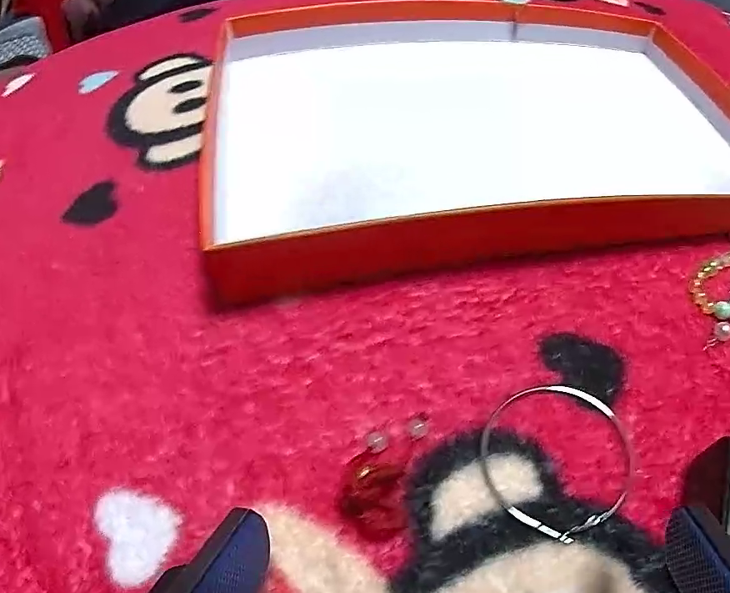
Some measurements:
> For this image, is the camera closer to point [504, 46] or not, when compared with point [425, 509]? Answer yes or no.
no
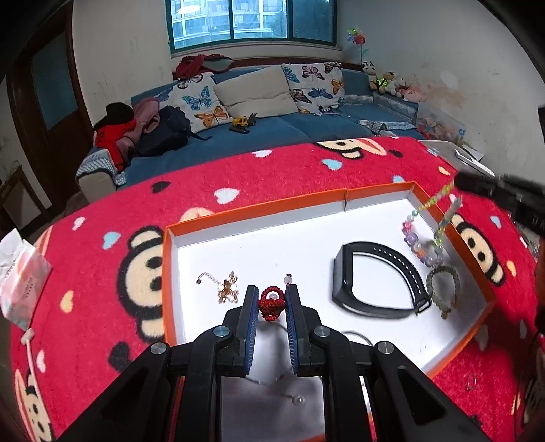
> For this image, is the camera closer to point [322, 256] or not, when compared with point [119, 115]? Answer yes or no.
yes
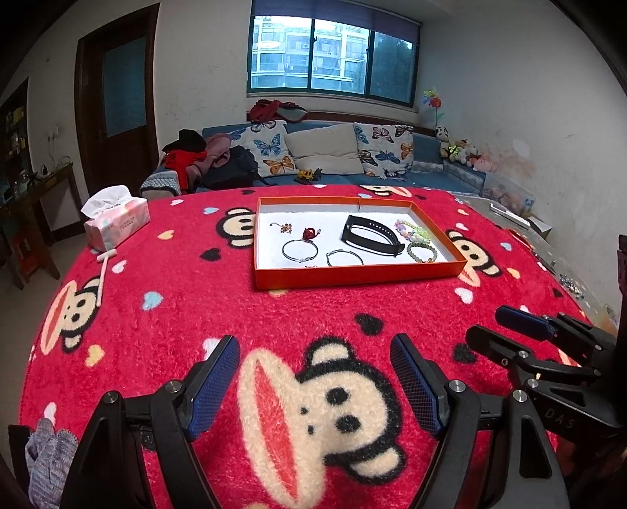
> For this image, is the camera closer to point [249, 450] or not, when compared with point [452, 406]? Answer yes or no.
no
